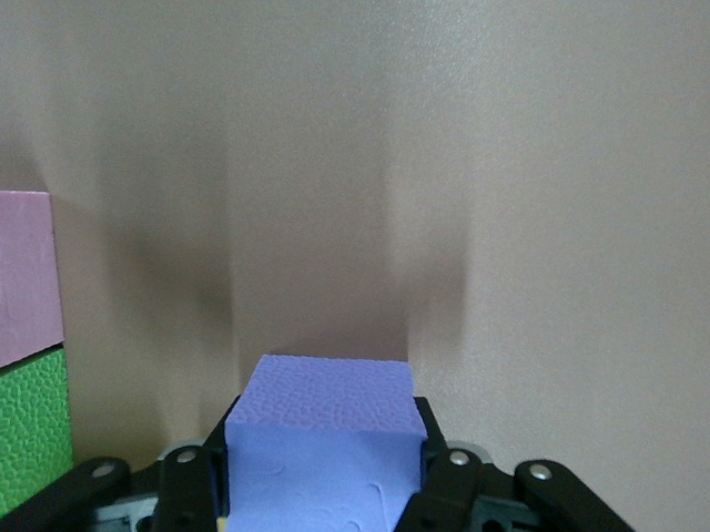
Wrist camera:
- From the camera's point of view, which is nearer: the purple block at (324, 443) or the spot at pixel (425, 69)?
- the purple block at (324, 443)
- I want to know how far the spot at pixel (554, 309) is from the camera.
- about 17.2 centimeters
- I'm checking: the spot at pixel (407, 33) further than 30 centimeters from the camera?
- no
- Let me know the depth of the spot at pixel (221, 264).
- about 17.3 centimeters
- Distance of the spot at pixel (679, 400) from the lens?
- about 17.6 centimeters
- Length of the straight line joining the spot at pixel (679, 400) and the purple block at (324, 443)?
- about 15.2 centimeters
